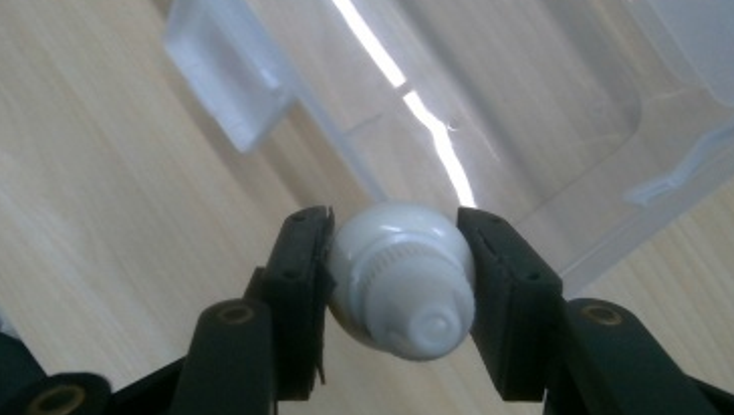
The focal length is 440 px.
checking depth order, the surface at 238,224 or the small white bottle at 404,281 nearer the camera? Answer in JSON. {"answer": "small white bottle at 404,281"}
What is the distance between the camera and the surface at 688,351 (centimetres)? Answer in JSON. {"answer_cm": 28.0}
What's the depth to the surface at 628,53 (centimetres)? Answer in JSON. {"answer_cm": 27.8}
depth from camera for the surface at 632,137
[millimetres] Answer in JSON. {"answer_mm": 277}
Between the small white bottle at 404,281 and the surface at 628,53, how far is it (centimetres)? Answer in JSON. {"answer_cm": 27.9}
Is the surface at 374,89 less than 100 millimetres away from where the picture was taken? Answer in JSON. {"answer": false}
